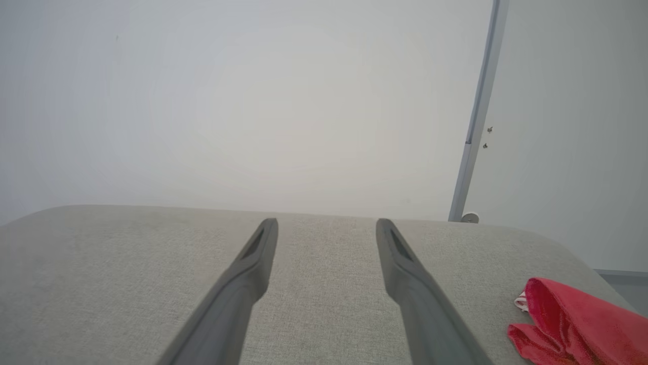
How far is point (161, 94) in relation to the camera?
0.531 m

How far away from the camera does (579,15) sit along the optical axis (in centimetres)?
42.6

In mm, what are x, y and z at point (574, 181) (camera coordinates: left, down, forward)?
(-573, -6, 548)

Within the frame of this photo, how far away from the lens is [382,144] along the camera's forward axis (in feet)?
1.812

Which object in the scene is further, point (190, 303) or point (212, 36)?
point (212, 36)

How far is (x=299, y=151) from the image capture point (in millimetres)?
567

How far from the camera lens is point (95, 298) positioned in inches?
11.10

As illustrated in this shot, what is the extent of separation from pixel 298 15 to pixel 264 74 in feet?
0.422

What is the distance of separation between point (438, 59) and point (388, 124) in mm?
153

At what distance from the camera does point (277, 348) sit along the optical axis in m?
0.230

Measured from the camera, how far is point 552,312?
0.213 metres

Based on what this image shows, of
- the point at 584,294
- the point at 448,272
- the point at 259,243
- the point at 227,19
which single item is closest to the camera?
the point at 259,243

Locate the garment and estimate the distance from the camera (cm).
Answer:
(572, 324), 18.5 cm

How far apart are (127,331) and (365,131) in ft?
1.617

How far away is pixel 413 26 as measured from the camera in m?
0.458

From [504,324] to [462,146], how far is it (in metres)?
0.388

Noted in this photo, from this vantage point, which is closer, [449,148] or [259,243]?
[259,243]

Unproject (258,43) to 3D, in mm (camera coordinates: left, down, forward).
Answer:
(128, -278, 489)
